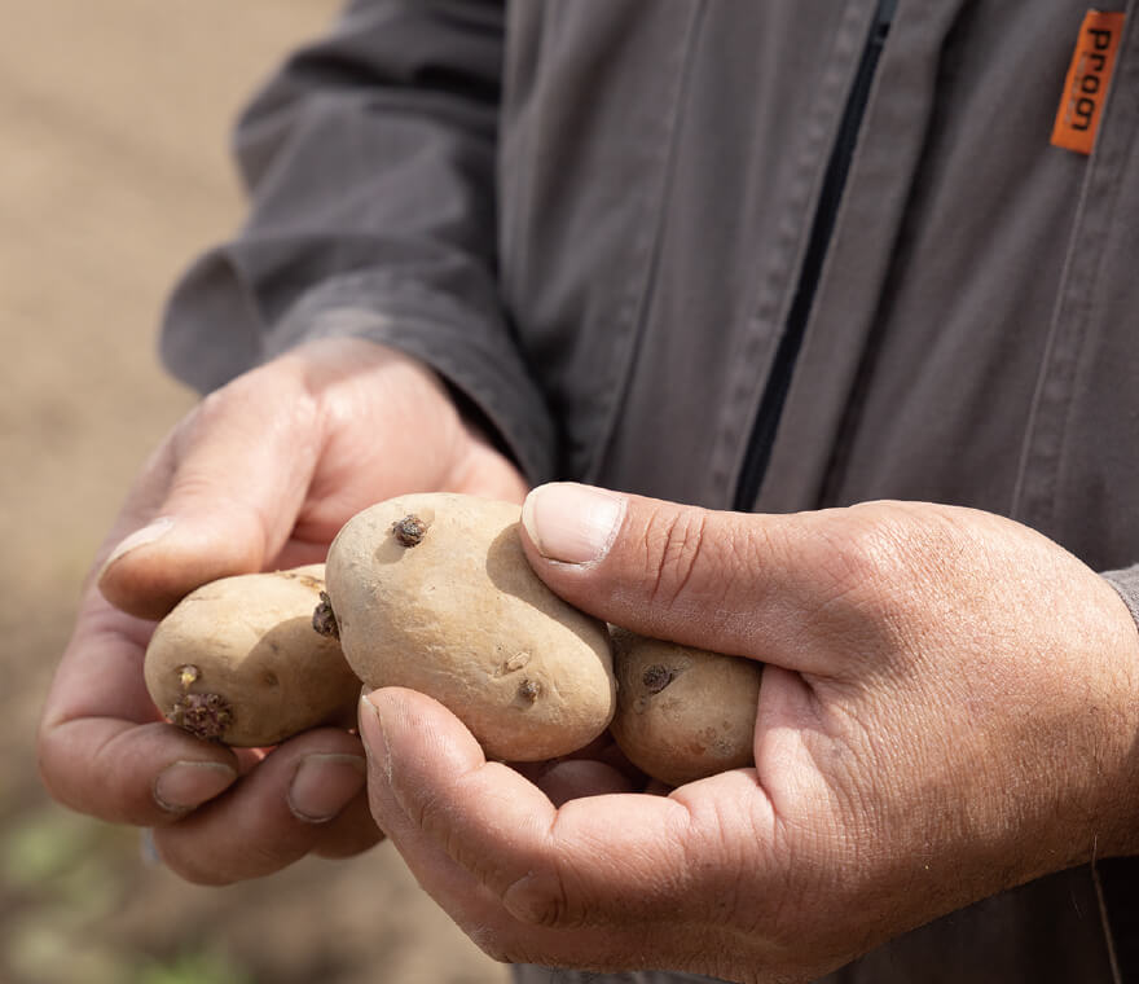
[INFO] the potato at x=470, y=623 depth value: 41.8 cm
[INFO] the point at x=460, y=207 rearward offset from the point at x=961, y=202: 15.3 cm
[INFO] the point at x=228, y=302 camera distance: 61.6 cm
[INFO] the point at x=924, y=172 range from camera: 46.2 cm
